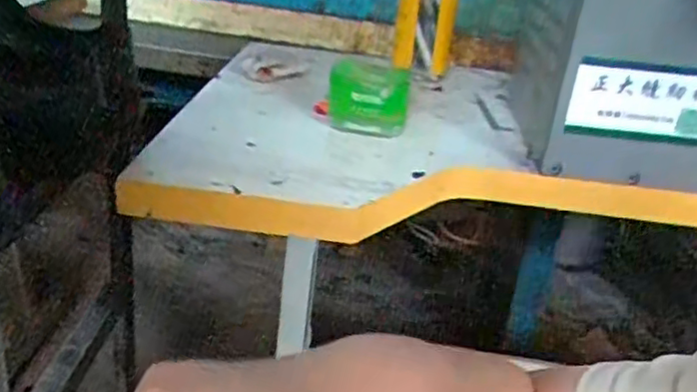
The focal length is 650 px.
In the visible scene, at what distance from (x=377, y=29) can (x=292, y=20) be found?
0.17 metres

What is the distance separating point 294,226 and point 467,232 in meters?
0.25

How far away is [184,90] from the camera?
119.5 centimetres

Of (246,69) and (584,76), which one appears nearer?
(584,76)

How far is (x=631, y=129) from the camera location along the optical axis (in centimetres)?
65.1

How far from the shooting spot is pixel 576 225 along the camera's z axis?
0.73 m

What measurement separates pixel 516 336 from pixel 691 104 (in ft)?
1.34

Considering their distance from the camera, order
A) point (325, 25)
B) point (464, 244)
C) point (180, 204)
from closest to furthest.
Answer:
point (180, 204) < point (464, 244) < point (325, 25)

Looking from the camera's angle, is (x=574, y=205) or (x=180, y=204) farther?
(x=574, y=205)

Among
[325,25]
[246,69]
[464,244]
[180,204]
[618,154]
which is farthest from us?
[325,25]

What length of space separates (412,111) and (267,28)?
601 millimetres

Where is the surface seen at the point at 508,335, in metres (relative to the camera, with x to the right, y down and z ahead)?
(0.225, 0.196, 0.907)

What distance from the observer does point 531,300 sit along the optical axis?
0.84 metres

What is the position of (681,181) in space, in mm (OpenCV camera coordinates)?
(350, -15, 679)

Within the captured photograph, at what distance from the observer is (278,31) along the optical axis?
1.30 metres

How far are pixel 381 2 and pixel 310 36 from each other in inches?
11.05

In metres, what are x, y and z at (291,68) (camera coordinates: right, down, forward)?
(-0.080, -0.177, 0.897)

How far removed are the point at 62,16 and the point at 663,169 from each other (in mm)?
1139

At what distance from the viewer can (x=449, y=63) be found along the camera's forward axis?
3.538 ft

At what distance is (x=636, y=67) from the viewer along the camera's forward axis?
623 mm

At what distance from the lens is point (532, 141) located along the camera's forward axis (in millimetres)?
744

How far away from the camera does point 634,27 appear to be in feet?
2.28
